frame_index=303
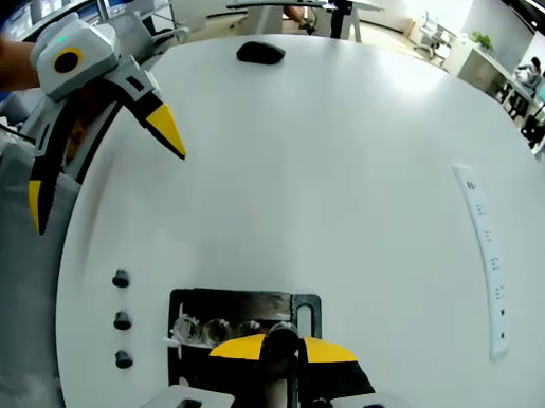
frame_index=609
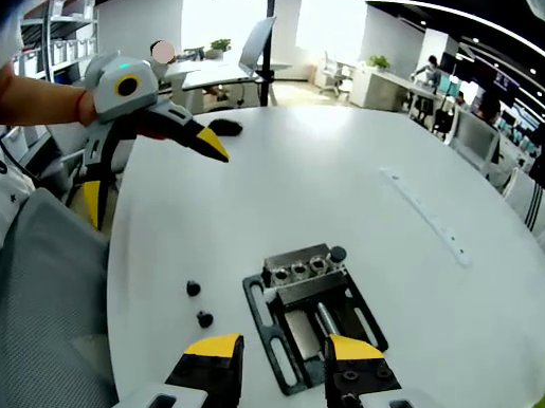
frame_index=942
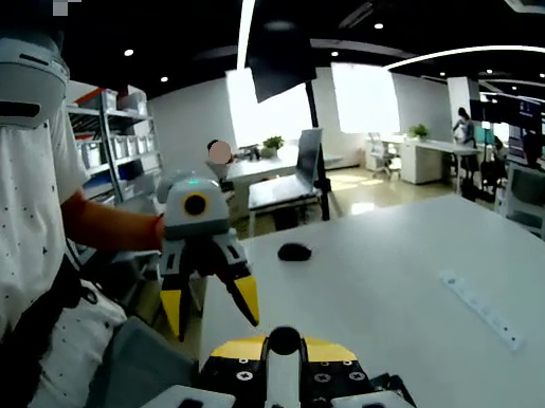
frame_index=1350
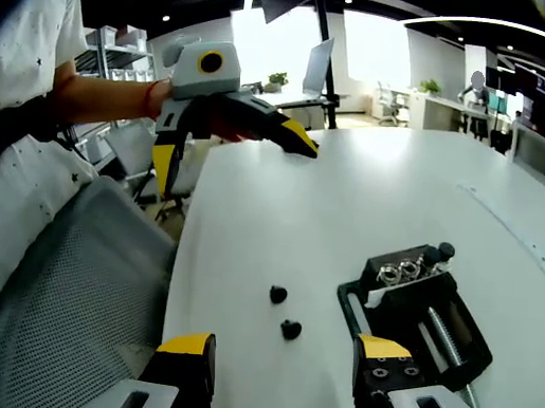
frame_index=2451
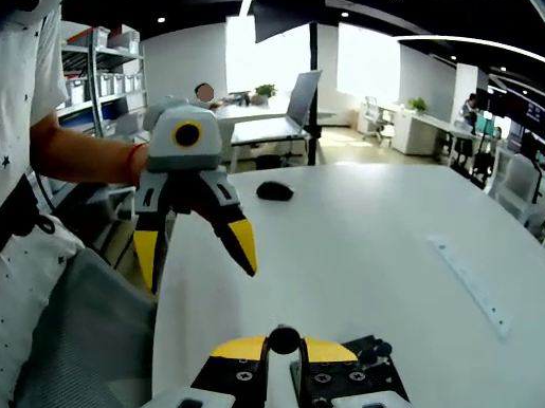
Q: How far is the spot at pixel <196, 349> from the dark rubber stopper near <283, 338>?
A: 8.9 in.
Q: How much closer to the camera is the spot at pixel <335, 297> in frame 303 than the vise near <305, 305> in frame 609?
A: 1.1 in.
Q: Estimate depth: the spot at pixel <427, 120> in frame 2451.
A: 116.3 in.
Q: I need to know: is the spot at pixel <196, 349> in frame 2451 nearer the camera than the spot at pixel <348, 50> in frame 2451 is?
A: Yes.
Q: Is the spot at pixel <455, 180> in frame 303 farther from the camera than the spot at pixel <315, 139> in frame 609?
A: No.
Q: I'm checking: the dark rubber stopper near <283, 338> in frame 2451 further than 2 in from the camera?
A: Yes.
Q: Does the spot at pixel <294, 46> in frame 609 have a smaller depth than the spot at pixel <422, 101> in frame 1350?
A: No.
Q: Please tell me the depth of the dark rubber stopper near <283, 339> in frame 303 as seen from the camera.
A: 4.4 in.
